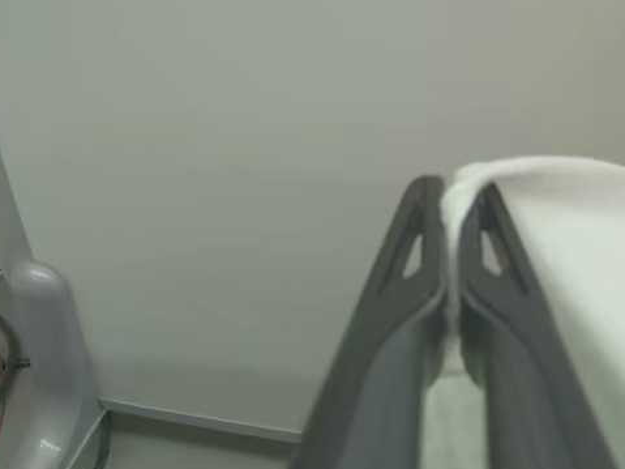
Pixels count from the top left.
depth excess of the point at x=61, y=354 over the point at x=180, y=238 (cm): 10.4
depth excess of the point at x=165, y=186 over the point at x=491, y=69 (cm): 10.9
depth excess of the point at x=309, y=328 over the point at x=145, y=135 (cm): 8.4
the point at x=491, y=69 → the point at x=180, y=238 length (cm): 24.0
the point at x=223, y=372 depth value (cm): 53.9
straight-line distance the point at x=309, y=328 to the point at x=61, y=354 (cm): 20.8
